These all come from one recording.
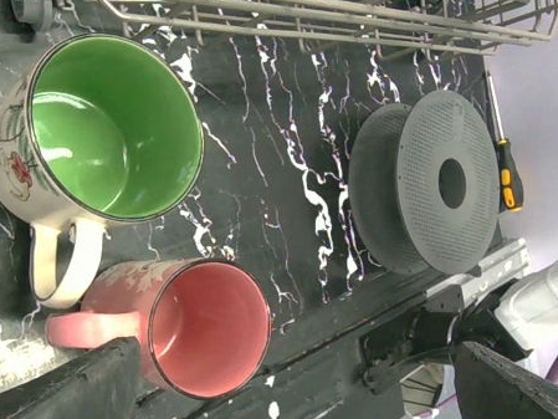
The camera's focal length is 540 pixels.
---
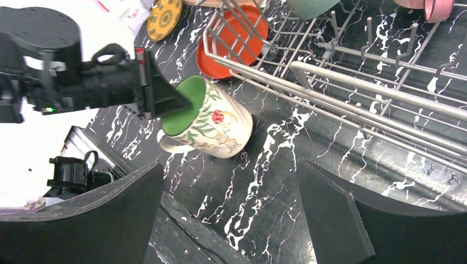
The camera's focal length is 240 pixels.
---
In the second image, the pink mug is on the right.
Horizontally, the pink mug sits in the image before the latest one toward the left.
